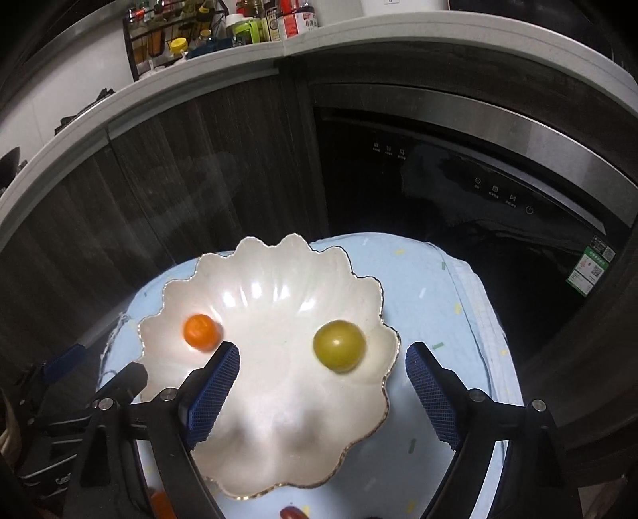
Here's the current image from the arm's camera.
What's the distance to the point at (314, 120) from the camera position?
A) 226 millimetres
B) 460 millimetres
Answer: B
What's the distance to the point at (369, 149) from the camera position?
A) 98 millimetres
B) 198 millimetres
C) 400 millimetres
Answer: C
What's the distance to the point at (338, 271) from the camera position?
A) 149 millimetres
B) 266 millimetres
Answer: B
What's the distance to the point at (287, 417) from the camera position?
A) 212 millimetres
B) 355 millimetres
C) 127 millimetres
D) 595 millimetres
Answer: A
What's the distance to the point at (229, 165) from the camera position?
A) 1285 millimetres
B) 757 millimetres
C) 446 millimetres
Answer: C
What's the distance to the point at (190, 300) from the camera position?
A) 1040 millimetres
B) 149 millimetres
C) 544 millimetres
D) 285 millimetres
Answer: D
Quick one: depth of the point at (290, 151)?
A) 927 millimetres
B) 519 millimetres
C) 291 millimetres
Answer: B
how far between the point at (369, 149) and the point at (338, 271)
A) 107 millimetres
B) 170 millimetres
C) 270 millimetres
D) 431 millimetres
Answer: C
